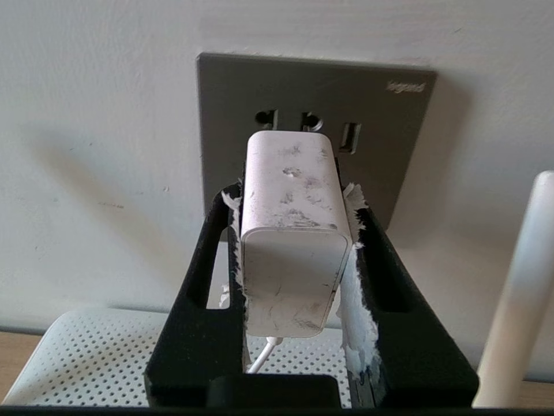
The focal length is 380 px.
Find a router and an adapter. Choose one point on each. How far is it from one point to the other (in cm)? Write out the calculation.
Router: at (81, 359), depth ≈ 21.6 cm
Adapter: at (292, 231), depth ≈ 9.6 cm
Difference in the image plane ≈ 13.5 cm
Depth difference = 21.6 - 9.6 = 12.0 cm
Straight-line distance = sqrt(difference in the image plane^2 + depth difference^2) = sqrt(13.5^2 + 12.0^2) = 18.1 cm
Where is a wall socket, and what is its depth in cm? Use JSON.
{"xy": [375, 133], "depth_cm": 15.9}
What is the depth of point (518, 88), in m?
0.153
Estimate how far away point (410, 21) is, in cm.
14.2
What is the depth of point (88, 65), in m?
0.159
